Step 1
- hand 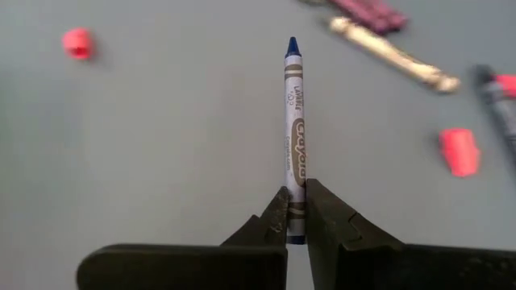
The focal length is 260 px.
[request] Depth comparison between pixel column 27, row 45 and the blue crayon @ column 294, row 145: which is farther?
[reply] pixel column 27, row 45
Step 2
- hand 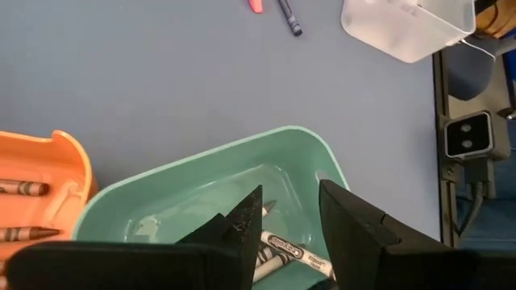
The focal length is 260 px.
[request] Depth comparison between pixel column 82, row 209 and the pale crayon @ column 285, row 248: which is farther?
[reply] pale crayon @ column 285, row 248
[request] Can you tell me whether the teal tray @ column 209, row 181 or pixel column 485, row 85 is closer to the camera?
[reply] teal tray @ column 209, row 181
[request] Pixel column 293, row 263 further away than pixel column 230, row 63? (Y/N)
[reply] N
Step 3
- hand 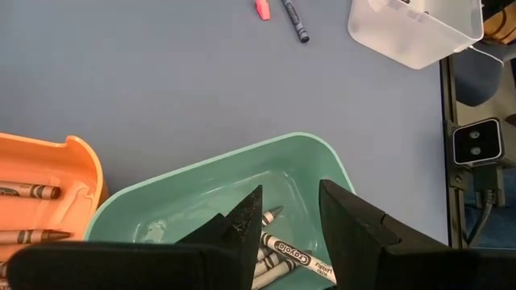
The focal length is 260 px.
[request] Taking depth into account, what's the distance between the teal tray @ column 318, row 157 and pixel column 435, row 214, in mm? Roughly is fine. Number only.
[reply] 172
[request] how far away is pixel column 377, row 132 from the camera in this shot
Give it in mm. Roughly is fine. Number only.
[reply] 275
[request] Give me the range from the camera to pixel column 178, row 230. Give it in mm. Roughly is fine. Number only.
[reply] 187
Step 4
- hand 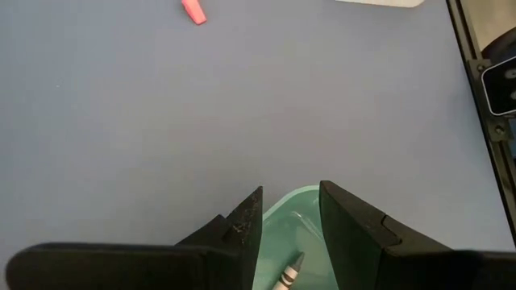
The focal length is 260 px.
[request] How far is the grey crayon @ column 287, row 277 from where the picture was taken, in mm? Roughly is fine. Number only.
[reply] 167
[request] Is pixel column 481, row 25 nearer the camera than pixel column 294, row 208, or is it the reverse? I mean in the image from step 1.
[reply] pixel column 294, row 208
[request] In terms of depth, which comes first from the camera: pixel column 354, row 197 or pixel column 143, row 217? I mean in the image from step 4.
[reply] pixel column 354, row 197
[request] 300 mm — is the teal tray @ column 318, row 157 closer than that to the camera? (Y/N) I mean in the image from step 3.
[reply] Y
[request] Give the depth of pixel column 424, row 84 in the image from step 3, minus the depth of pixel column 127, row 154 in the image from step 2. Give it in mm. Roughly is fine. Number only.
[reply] 125
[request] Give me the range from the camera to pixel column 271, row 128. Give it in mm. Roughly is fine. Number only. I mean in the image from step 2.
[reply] 238
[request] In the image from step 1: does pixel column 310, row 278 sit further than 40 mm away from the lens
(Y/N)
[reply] Y
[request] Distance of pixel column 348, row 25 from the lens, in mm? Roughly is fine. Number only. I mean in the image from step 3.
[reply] 305
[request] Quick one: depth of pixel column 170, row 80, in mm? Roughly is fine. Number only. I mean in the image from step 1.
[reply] 162
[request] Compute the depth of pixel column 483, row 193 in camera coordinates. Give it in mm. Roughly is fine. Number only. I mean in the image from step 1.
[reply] 138
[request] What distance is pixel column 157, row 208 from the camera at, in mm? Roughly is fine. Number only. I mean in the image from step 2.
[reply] 185
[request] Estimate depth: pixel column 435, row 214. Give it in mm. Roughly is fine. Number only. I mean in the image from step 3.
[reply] 266
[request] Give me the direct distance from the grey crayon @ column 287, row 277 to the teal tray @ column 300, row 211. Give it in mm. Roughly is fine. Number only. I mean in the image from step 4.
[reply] 43
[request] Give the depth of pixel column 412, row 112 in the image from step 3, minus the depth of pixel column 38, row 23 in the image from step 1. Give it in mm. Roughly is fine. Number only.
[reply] 123
